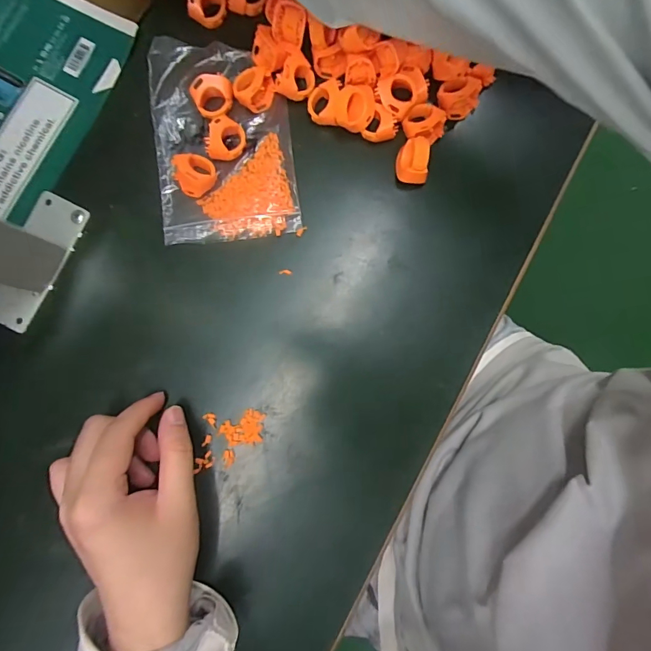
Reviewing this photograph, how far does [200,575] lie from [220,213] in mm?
252

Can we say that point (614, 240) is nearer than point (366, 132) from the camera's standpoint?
No

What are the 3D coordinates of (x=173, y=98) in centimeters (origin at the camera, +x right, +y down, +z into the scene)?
(-11.2, -16.7, 30.4)

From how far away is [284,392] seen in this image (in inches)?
17.37

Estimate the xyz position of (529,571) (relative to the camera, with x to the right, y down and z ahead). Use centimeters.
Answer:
(13.2, 16.0, 27.5)

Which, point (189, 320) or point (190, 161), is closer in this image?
point (190, 161)

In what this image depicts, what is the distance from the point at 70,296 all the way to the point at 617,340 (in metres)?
0.649

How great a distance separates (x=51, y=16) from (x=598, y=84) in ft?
1.272

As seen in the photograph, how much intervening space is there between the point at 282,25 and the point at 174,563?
1.172 ft

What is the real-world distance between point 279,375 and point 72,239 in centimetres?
22.5

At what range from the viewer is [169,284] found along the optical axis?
327 millimetres

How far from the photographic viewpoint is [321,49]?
0.295m

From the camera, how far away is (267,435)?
0.423 meters

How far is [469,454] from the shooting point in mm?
392

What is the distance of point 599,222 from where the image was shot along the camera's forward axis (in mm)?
558

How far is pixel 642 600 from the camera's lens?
228 mm

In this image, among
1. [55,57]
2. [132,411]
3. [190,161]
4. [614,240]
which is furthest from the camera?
[614,240]

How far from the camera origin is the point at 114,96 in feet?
1.061

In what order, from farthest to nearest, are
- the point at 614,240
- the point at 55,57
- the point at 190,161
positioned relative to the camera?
the point at 614,240 > the point at 55,57 > the point at 190,161

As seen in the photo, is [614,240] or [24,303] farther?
[614,240]

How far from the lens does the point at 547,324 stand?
0.613 meters

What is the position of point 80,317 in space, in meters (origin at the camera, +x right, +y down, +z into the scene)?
(-0.179, -0.006, 0.303)

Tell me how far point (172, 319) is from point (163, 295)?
0.071ft
